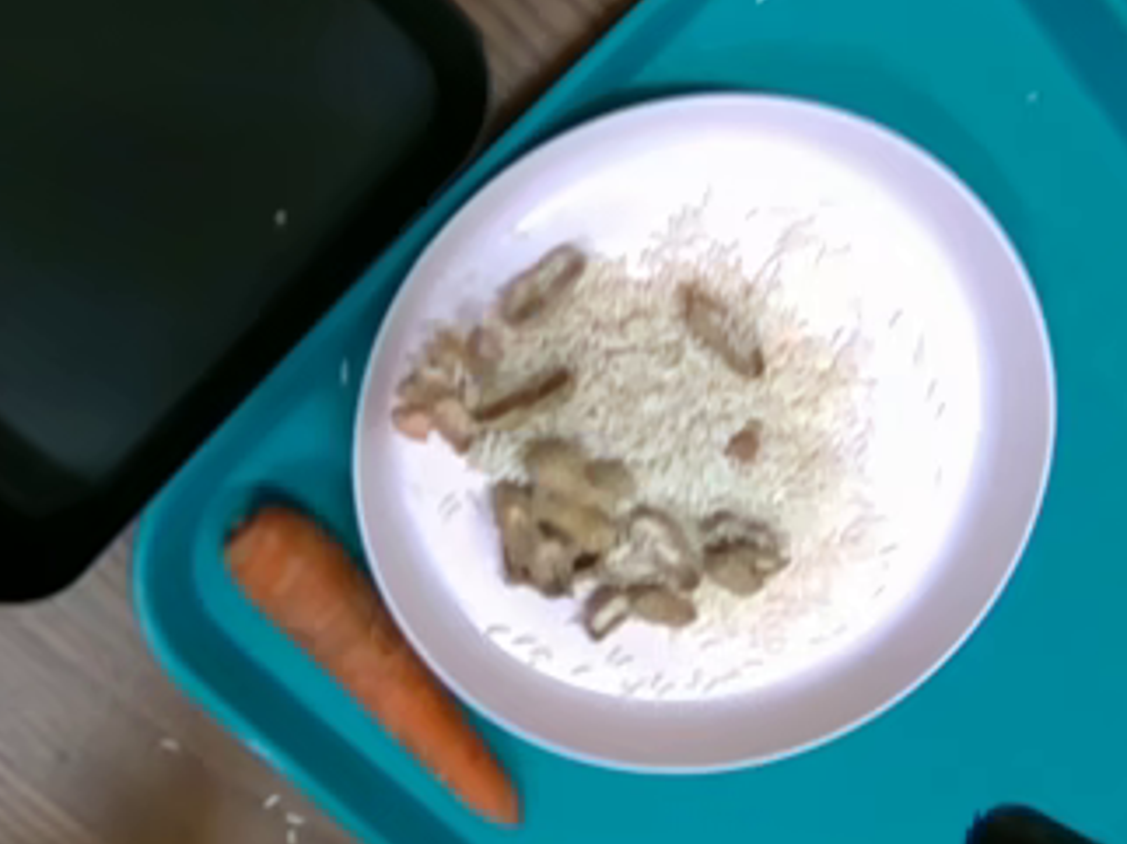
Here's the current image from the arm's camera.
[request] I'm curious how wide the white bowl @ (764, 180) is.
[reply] Approx. 0.186m.
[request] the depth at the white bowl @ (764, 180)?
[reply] Approx. 0.295m.
